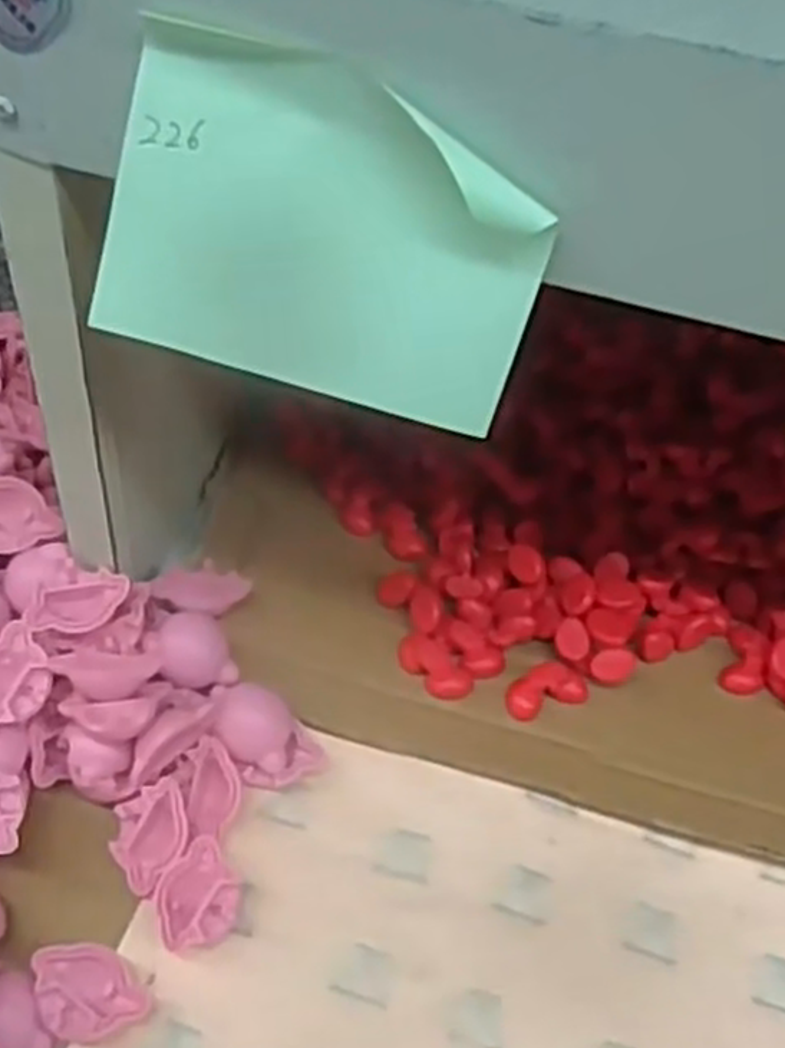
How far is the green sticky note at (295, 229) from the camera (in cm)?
24.7
